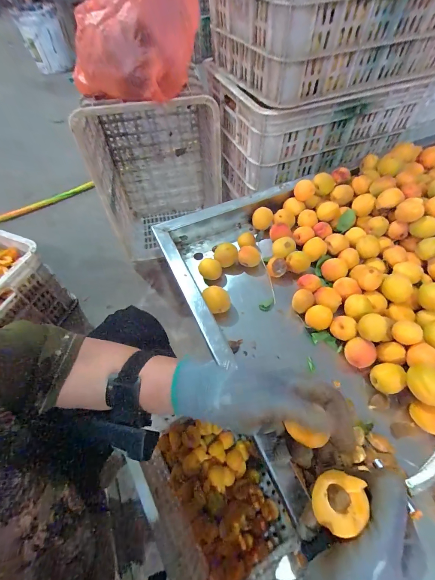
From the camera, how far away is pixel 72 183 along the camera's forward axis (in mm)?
1454

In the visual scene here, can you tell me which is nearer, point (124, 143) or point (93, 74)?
point (93, 74)

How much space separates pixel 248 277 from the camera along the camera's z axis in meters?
0.511

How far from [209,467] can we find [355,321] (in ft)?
1.558

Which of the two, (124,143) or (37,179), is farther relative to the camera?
(37,179)

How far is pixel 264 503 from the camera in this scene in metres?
0.616

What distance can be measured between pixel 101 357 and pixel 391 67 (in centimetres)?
82.5

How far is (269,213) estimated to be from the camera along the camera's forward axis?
56.6cm

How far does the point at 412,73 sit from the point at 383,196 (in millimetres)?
390

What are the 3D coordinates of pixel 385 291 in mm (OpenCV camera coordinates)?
(271, 2, 448)

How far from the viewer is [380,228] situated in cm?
51.9

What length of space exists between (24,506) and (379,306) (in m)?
0.503

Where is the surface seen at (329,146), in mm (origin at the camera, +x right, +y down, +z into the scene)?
(288, -369, 712)

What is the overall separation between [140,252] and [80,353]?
2.472 ft

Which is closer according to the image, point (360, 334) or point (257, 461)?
point (360, 334)

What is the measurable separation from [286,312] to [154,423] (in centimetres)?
38.4

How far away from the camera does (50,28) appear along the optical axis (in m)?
1.298

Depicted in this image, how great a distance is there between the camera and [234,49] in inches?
24.96

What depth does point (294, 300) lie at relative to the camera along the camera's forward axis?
0.472 meters

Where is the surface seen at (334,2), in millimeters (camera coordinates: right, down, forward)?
(207, -506, 489)

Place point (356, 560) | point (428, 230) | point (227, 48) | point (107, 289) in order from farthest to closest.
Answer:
point (107, 289) > point (227, 48) > point (428, 230) > point (356, 560)

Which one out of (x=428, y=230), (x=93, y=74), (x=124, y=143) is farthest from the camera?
(x=124, y=143)

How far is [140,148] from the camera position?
88.5 cm
